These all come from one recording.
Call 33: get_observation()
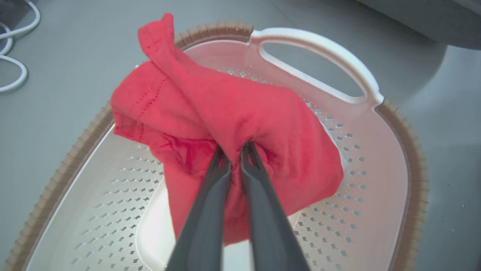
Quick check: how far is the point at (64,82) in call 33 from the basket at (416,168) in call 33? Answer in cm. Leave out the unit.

47.3

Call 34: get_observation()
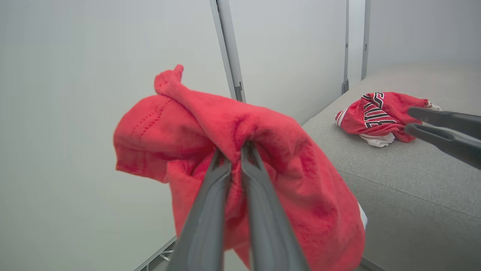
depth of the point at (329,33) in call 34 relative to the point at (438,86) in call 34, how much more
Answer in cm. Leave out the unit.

51.2

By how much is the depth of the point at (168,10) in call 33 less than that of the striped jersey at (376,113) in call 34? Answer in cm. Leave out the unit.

9.2

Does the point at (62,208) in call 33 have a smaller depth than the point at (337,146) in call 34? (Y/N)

Y

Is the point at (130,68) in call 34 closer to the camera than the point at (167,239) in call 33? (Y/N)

N

